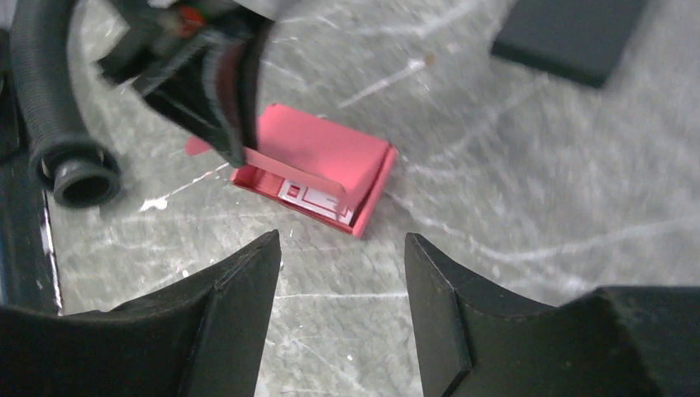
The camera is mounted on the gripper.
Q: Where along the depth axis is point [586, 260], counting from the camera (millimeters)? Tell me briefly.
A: That's 272 mm.
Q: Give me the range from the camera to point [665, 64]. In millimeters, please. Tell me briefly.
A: Maybe 296 mm.
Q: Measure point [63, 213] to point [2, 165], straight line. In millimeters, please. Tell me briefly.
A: Just about 112 mm.
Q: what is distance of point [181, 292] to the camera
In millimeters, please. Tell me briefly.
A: That's 85 mm.
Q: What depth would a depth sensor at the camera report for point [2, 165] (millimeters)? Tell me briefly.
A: Around 419 mm.
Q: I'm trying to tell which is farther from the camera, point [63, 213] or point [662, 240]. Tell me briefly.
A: Point [63, 213] is deeper.
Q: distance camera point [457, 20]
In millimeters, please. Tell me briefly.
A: Roughly 347 mm from the viewpoint.
